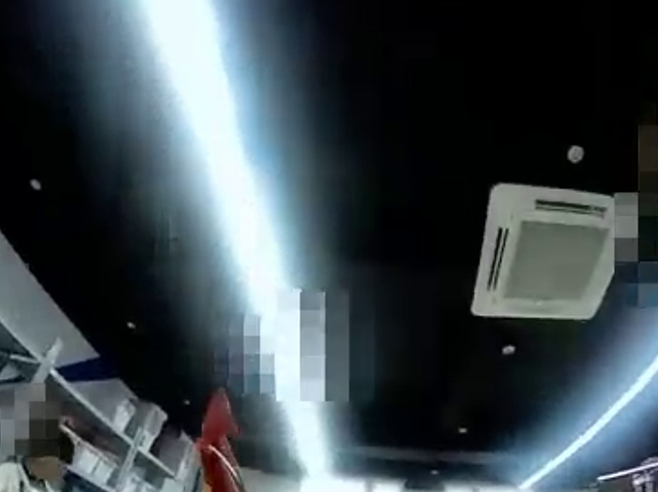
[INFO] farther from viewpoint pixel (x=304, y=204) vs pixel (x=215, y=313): pixel (x=215, y=313)
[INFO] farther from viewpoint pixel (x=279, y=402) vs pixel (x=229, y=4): pixel (x=279, y=402)
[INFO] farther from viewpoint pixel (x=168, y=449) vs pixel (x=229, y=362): pixel (x=168, y=449)
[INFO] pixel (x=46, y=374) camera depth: 2.1 metres
